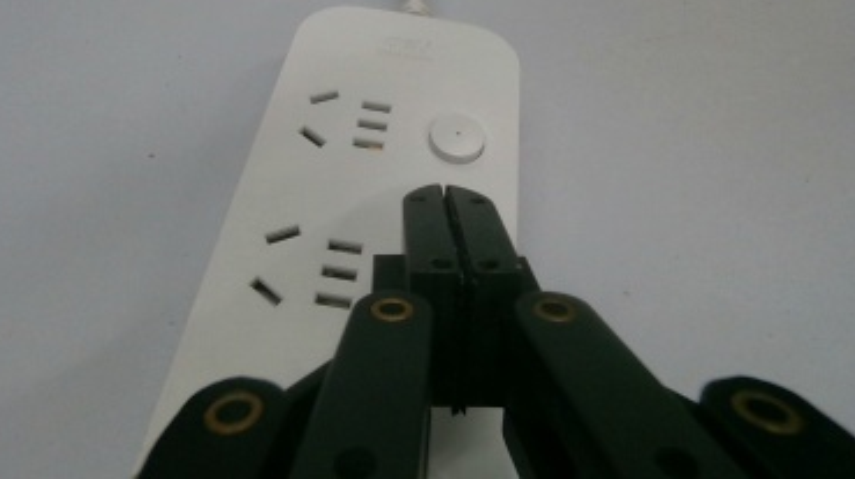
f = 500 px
- viewer distance to the round white button: 13cm.
